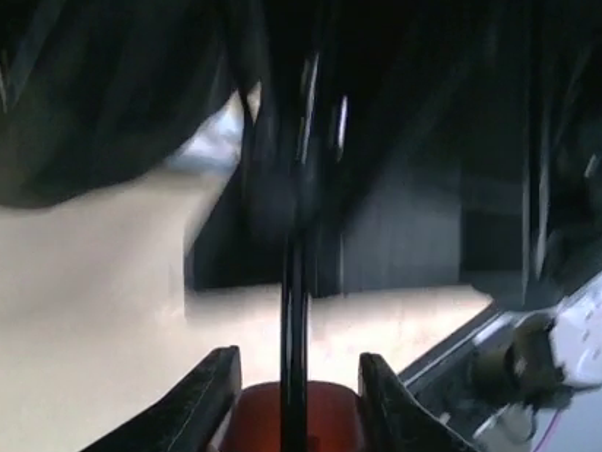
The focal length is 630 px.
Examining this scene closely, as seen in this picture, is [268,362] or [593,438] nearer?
[268,362]

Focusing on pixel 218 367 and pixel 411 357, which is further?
pixel 411 357

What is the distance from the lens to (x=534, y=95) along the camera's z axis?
0.525 ft

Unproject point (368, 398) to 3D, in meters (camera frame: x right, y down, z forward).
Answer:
(0.012, 0.030, 0.109)

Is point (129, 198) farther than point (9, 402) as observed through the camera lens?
Yes

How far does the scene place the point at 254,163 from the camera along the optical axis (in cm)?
11.7

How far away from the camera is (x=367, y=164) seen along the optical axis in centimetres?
11.8

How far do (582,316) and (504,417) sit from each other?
0.180 metres

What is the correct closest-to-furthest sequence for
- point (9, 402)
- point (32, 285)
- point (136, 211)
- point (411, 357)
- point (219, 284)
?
point (219, 284), point (9, 402), point (32, 285), point (136, 211), point (411, 357)

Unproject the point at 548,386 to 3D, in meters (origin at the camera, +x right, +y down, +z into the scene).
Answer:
(0.230, 0.149, 0.568)

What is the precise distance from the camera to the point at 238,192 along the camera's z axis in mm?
115

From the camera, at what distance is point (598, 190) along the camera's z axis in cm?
23.2

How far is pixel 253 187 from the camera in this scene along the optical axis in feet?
0.378

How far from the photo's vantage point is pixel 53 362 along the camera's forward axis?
1.571 feet

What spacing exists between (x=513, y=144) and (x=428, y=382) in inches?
21.07

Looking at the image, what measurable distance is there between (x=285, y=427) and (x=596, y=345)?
1.596ft

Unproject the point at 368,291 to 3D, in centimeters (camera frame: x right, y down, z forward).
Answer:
(1.3, 1.2, 11.8)

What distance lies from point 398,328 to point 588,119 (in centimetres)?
47.8

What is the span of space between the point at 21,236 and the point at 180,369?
16.5 centimetres

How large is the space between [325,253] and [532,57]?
3.47 inches

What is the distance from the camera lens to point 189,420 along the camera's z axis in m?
0.096

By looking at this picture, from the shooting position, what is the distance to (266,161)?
117mm

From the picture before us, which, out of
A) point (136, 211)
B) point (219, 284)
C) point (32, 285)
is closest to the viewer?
point (219, 284)
